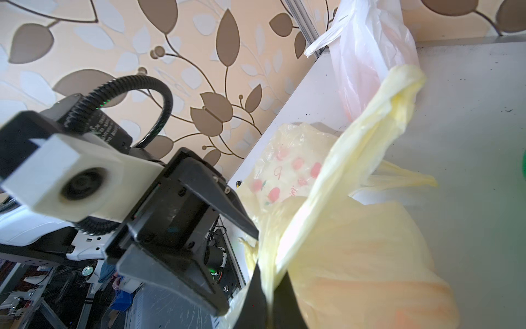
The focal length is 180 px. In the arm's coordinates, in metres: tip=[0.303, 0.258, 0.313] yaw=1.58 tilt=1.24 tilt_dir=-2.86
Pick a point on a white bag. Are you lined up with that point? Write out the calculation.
White bag: pixel (368, 38)
Where the gripper would land, going straight down: (394, 303)
Gap right in the picture ≈ 0.124 m, after correcting for the viewing angle (in raw pixels, the point is left of the landing spot)
Gap up in the picture ≈ 0.339 m
Picture right, in the arm's axes = (cos(yaw), sin(yaw)) = (cos(1.58), sin(1.58)) = (-0.009, 1.000)
Picture up, in the arm's axes = (-sin(yaw), cos(yaw)) = (-1.000, -0.009)
Move = gap right × picture right + gap up × picture up = 0.124 × (-0.009, 1.000) + 0.339 × (-1.000, -0.009) = (-0.340, 0.121) m
New position = tip + move = (0.303, 0.258) + (-0.340, 0.121) = (-0.037, 0.379) m
Distance to move = √((-0.340)² + 0.121²) = 0.361 m
Lined up (within 0.02 m)? 0.361 ≥ 0.02, so no
